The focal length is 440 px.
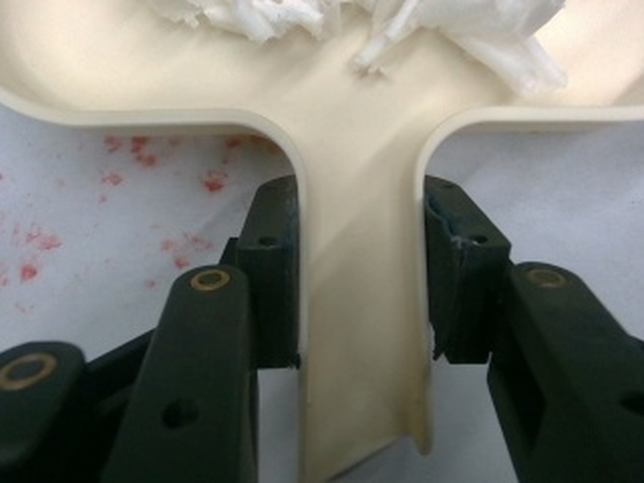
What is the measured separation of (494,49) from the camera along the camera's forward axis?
0.09 metres

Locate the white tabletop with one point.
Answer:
(612, 192)

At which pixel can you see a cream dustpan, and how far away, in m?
[109, 69], 0.098 m

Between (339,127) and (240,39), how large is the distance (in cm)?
3.0

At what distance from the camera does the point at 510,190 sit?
0.356ft

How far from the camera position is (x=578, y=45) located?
0.322 feet

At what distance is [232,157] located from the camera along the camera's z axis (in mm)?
110

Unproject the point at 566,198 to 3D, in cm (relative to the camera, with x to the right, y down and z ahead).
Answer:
(6.1, -1.1, 10.8)

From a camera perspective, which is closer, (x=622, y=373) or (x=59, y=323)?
(x=622, y=373)

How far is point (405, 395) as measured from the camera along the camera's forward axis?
3.74 inches

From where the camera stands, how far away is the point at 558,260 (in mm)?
108

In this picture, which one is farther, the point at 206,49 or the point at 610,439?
the point at 206,49

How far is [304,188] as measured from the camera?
3.37 inches

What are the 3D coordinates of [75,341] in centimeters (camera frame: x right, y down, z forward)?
(-6.3, 2.5, 11.2)

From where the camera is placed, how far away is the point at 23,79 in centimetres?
9.3

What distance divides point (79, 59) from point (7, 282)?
0.06 metres

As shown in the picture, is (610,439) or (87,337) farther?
(87,337)

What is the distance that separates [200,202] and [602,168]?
10.2 cm
